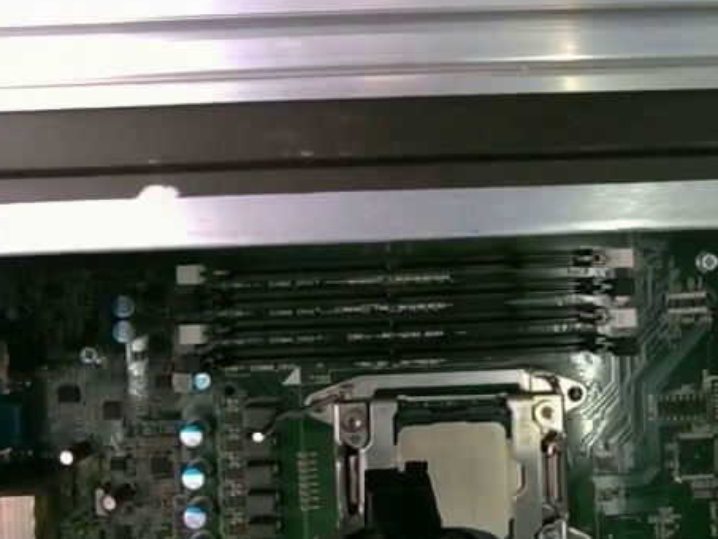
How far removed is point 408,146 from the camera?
8.0 cm

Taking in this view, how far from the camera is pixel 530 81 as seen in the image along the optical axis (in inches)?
10.05

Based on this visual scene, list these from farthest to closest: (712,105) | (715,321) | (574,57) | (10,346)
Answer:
(574,57) → (715,321) → (10,346) → (712,105)

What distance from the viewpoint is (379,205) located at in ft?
0.265

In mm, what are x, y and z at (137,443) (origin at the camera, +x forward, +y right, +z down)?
(230, -80, 63)

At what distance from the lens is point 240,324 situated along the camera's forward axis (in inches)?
8.89

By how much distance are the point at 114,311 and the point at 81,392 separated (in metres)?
0.034

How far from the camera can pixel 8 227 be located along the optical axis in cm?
8.0

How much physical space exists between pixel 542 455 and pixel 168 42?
215mm

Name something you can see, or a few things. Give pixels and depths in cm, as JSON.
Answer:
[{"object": "cpu", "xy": [457, 471], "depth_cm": 22.3}]

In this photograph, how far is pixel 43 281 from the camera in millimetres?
228

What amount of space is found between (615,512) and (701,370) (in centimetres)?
6.2

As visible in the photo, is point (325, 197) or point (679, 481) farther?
point (679, 481)

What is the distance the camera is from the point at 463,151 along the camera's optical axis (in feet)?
0.262

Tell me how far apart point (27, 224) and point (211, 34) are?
0.639 feet

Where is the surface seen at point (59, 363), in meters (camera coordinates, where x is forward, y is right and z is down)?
(0.229, -0.109, 0.034)

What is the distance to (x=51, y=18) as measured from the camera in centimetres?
24.9

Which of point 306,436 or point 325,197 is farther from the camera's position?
point 306,436
